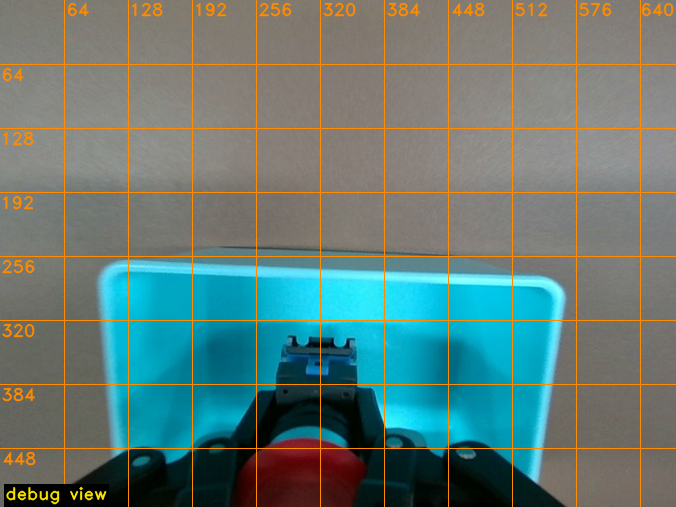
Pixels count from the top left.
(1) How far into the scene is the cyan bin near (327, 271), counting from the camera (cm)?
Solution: 12.9 cm
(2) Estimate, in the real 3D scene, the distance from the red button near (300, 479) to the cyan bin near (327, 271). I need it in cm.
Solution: 5.8 cm
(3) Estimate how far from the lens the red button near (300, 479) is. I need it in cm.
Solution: 10.1 cm
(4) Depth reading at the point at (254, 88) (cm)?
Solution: 18.2 cm
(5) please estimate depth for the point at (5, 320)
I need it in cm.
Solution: 20.2 cm
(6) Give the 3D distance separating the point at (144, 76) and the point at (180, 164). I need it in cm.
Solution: 4.1 cm
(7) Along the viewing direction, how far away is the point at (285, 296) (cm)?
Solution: 19.9 cm
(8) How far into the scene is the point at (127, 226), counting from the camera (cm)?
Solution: 19.3 cm
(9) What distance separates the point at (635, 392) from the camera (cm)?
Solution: 21.0 cm
